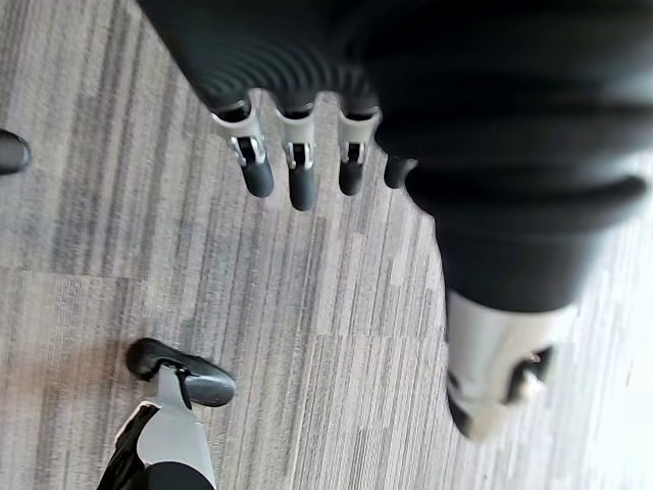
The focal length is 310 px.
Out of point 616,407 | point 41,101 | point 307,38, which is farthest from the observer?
point 616,407

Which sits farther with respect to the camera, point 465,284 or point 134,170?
point 134,170

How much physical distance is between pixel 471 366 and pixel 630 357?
1.923m

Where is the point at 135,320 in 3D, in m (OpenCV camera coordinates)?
(-0.341, 0.114, 0.524)

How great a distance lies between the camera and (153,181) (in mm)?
519

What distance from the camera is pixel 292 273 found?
2.084 feet

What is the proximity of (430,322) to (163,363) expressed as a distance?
620mm

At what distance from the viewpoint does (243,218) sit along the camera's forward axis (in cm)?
58.4

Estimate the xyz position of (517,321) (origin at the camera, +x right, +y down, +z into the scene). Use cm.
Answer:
(3.9, 1.5, 6.6)

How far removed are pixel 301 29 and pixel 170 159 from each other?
1.810 ft

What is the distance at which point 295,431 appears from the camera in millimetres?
667

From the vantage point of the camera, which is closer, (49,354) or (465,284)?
(465,284)

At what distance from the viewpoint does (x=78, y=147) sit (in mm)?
476

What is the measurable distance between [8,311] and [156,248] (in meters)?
0.222

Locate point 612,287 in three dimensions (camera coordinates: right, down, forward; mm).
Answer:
(1148, 143, 1284)

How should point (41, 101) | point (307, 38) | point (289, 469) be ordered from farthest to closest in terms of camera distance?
point (289, 469) > point (41, 101) > point (307, 38)

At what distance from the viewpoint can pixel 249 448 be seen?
2.050ft

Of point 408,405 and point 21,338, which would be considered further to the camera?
point 408,405

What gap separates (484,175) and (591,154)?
0.015m

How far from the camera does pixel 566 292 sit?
0.204ft

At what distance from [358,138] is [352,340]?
61.9cm

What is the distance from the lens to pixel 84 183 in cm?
48.3

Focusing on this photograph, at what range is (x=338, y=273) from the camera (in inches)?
26.88
